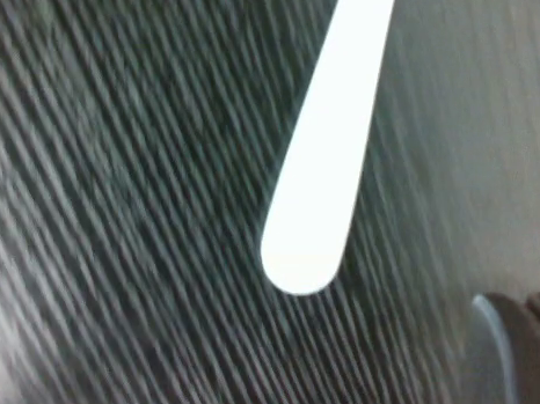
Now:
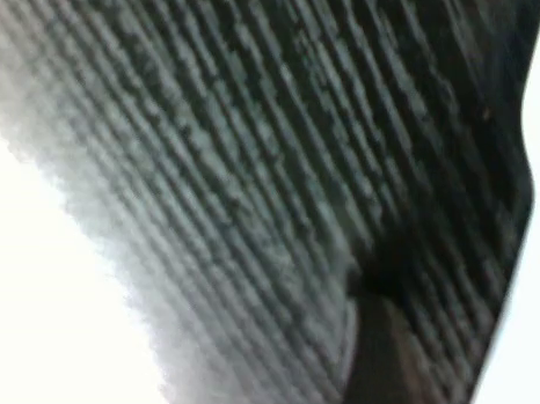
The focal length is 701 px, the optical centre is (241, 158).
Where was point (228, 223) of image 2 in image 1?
out of view
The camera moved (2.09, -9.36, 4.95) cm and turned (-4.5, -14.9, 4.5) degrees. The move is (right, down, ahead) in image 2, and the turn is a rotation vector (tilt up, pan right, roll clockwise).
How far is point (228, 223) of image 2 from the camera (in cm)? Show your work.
Match in image 1: out of view, so can't triangulate
Estimated depth ≈ 11.7 cm
